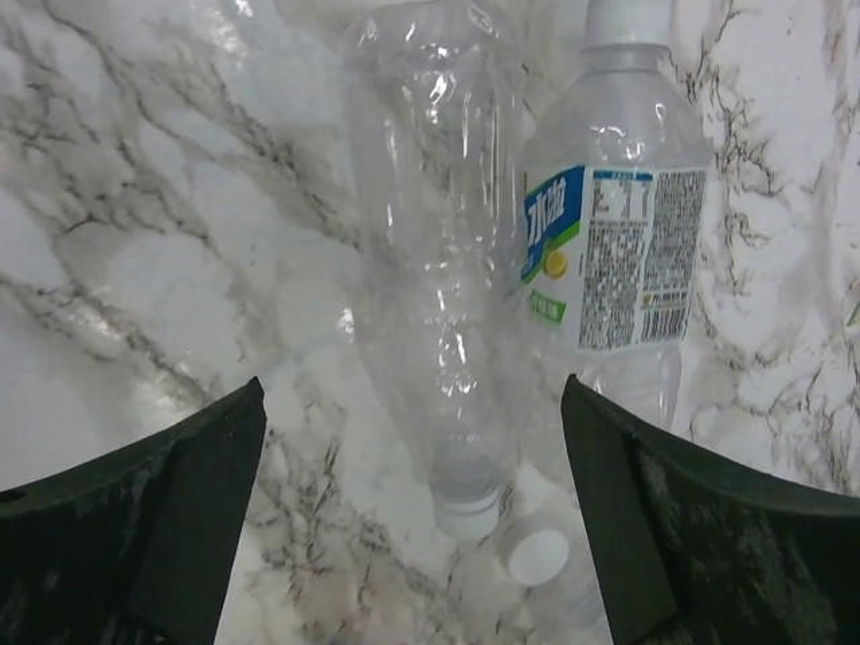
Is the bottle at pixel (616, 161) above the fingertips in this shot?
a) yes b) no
a
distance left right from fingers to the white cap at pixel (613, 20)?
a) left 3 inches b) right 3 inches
b
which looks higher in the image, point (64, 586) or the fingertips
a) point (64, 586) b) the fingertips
b
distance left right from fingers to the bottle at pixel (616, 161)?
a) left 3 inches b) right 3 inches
b
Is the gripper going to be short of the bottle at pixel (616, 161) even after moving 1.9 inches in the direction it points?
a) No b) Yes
b
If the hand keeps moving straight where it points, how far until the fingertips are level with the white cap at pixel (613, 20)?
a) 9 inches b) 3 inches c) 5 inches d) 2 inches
c
